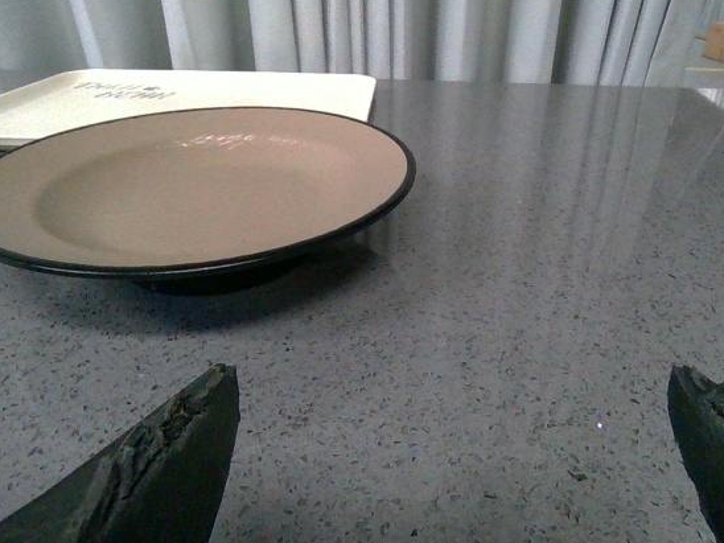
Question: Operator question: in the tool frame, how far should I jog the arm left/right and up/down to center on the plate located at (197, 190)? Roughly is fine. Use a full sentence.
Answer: The in-plane displacement from the gripper axis to the plate located at (197, 190) amounts to 0.13 meters to the left and 0.05 meters down.

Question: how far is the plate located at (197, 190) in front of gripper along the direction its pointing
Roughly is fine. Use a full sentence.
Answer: The approach depth from the fingertips to the plate located at (197, 190) is about 0.21 meters.

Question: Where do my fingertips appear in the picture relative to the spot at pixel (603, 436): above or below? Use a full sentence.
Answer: The fingertips appear above the spot at pixel (603, 436) in the picture.

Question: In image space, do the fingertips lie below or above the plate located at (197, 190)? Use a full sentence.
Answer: In the image, the fingertips are below the plate located at (197, 190).

